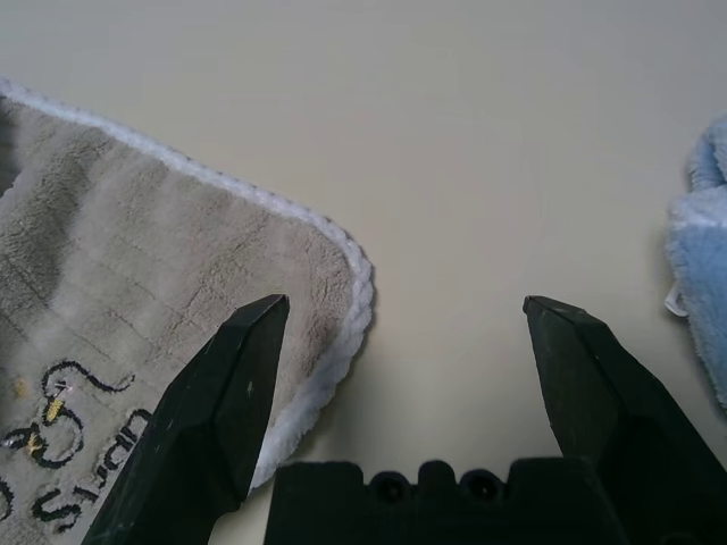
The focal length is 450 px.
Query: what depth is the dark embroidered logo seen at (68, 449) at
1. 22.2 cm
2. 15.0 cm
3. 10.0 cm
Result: 2.
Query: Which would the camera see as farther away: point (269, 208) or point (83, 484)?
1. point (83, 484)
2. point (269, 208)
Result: 2.
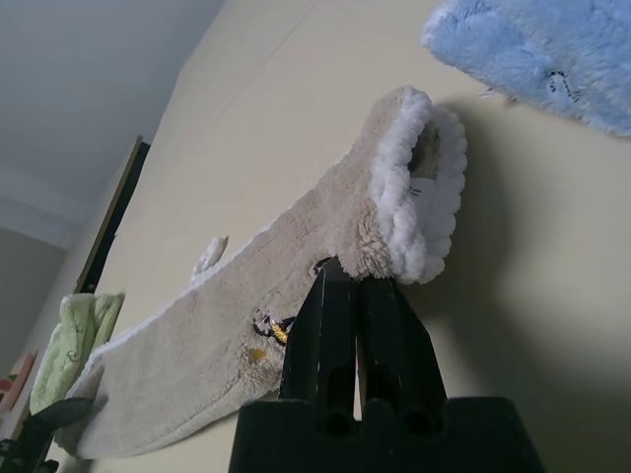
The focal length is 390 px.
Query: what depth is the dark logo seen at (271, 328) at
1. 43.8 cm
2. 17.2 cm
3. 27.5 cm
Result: 2.
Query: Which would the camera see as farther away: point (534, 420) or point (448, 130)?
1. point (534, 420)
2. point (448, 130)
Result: 2.
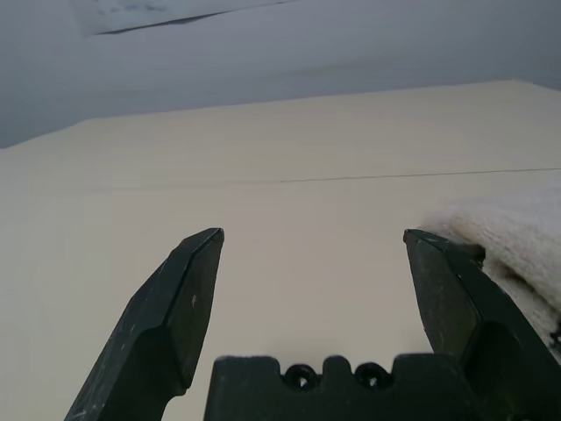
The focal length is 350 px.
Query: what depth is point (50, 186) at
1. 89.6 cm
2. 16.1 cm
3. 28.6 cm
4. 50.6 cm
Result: 4.
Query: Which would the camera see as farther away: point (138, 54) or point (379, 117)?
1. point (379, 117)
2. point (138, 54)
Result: 2.
